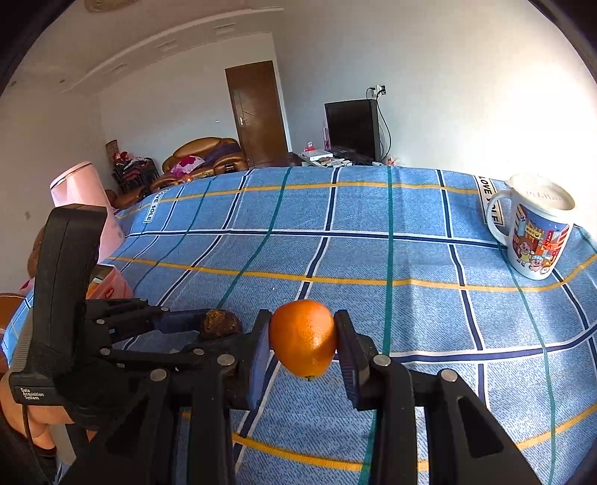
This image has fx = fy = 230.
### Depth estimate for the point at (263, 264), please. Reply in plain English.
The camera sees the point at (263, 264) at a depth of 25.5 cm.

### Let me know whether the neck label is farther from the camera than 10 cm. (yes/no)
I can't tell, because I don't see any neck label.

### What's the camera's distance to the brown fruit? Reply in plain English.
In camera coordinates, the brown fruit has a depth of 17.0 cm.

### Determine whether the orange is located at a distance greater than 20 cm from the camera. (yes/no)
No

